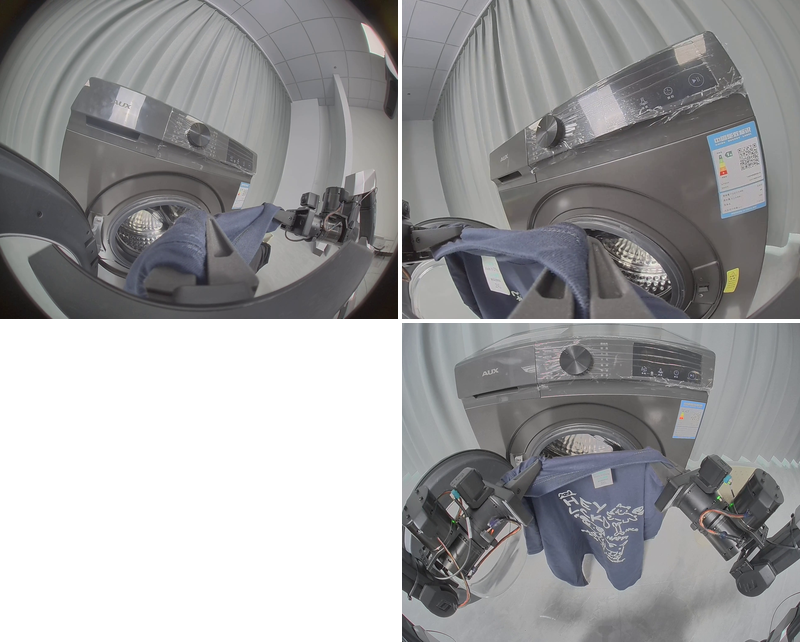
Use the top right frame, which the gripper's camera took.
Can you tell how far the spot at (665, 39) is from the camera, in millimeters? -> It's 641 millimeters away.
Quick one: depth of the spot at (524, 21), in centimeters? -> Around 92.2 centimeters.
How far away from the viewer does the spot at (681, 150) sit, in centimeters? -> 18.8 centimeters from the camera.
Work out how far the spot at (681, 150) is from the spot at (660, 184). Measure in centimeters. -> Around 5.2 centimeters.
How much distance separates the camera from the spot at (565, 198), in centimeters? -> Roughly 29.7 centimeters.
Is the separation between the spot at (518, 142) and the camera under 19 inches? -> yes
